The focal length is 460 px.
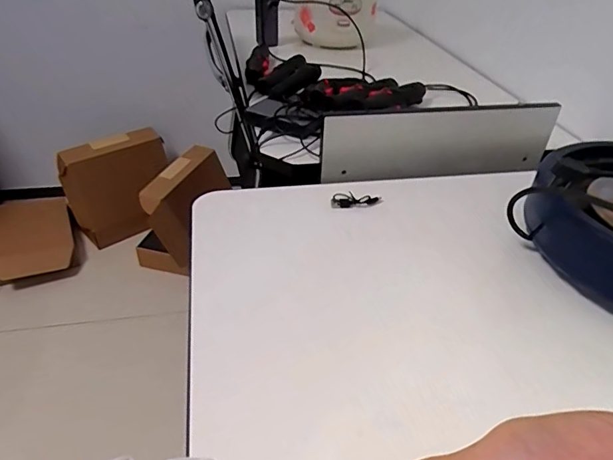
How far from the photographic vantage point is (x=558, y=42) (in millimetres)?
1457

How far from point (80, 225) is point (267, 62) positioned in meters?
1.029

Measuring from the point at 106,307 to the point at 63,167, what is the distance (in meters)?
0.517

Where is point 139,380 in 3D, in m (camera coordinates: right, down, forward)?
(-0.547, 0.493, 1.507)

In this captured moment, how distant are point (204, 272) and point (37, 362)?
1.063m

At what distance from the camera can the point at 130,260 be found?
154.8 cm

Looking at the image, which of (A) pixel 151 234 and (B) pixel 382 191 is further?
(A) pixel 151 234

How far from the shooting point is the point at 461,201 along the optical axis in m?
0.658

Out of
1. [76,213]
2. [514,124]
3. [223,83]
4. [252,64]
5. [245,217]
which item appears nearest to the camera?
[245,217]

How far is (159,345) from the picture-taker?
4.799ft

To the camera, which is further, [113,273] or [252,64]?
[113,273]

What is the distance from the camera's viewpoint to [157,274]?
1.522m

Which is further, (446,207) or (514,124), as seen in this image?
(514,124)

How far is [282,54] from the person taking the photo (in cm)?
124.4

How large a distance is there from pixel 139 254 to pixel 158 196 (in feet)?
0.751

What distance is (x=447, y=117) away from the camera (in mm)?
713

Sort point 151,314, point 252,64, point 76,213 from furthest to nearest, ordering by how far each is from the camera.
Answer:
point 76,213 → point 151,314 → point 252,64

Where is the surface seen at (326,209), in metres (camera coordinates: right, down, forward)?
(0.028, -0.028, 0.632)

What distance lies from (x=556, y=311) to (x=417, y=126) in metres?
0.326

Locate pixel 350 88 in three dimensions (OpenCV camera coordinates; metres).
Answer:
(0.084, -0.274, 0.892)

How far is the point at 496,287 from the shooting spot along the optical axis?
60.7 centimetres

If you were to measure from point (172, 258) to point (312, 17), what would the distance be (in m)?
0.842

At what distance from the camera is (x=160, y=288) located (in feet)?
4.842
